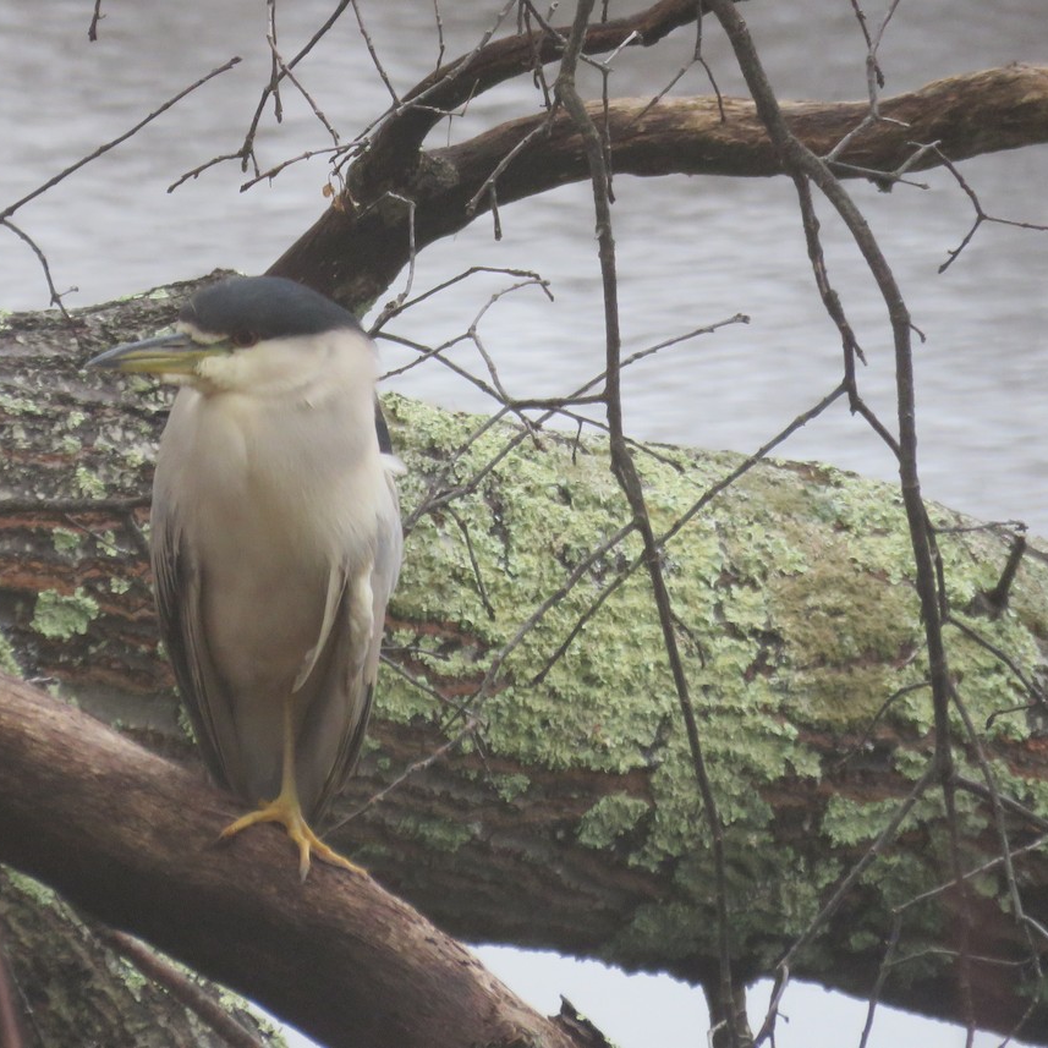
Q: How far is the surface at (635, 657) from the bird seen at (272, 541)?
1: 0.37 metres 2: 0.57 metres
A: 1
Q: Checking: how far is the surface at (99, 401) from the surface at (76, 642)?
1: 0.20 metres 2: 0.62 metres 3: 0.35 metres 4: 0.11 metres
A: 1
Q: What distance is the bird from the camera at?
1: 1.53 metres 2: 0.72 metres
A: 1
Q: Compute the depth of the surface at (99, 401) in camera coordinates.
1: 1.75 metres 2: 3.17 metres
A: 1
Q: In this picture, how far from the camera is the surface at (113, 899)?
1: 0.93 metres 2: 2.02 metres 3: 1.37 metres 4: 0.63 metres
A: 3
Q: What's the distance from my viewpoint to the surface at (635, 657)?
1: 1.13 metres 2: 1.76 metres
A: 2
